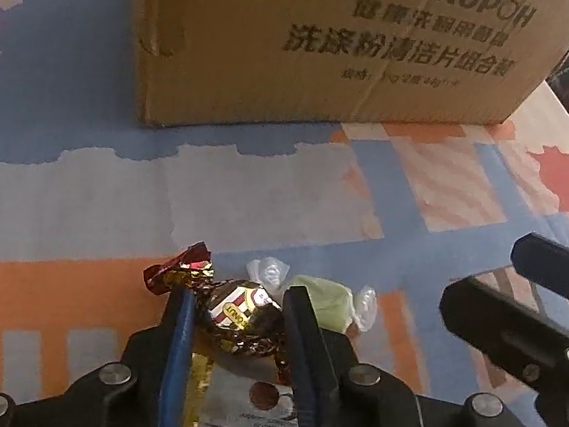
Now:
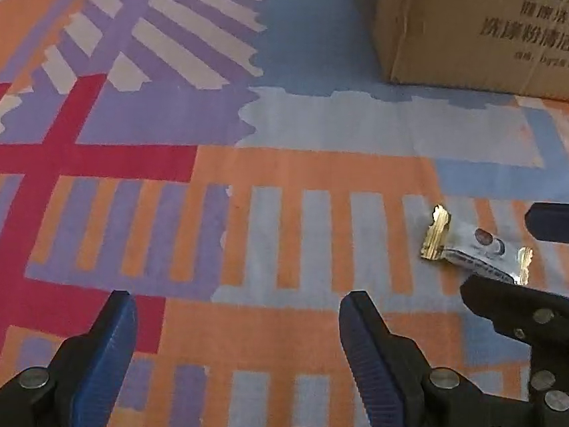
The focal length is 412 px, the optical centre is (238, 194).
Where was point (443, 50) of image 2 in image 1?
[223, 77]
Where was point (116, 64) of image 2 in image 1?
out of view
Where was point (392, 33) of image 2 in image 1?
[138, 60]
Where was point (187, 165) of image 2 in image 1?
out of view
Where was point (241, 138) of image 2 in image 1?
out of view
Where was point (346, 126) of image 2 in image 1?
[70, 213]
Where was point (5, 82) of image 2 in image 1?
out of view
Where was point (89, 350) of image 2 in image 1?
on the gripper
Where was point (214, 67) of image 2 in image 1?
out of view
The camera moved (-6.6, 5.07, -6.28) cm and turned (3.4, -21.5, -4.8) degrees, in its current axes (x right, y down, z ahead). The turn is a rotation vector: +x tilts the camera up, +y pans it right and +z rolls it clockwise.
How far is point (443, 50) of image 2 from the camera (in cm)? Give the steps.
Match in image 1: (223, 77)
Lens distortion: too large to triangulate
Depth by eye ≈ 21.0 cm
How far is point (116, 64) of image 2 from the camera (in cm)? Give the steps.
Match in image 1: out of view, so can't triangulate
Depth by eye ≈ 27.4 cm
